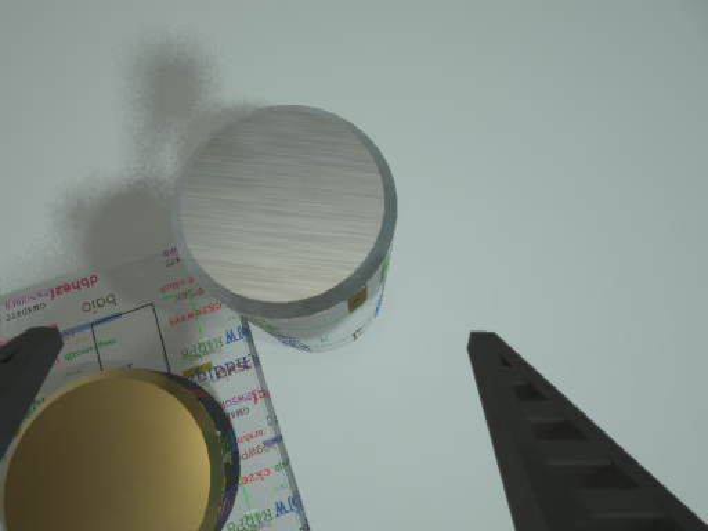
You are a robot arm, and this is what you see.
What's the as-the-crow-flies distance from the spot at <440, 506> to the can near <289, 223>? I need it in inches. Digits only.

6.5

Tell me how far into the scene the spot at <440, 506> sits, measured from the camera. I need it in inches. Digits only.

9.4

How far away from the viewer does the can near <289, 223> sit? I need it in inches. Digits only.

5.7

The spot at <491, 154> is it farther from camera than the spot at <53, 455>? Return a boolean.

true

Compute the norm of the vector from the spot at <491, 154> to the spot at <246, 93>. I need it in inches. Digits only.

5.5

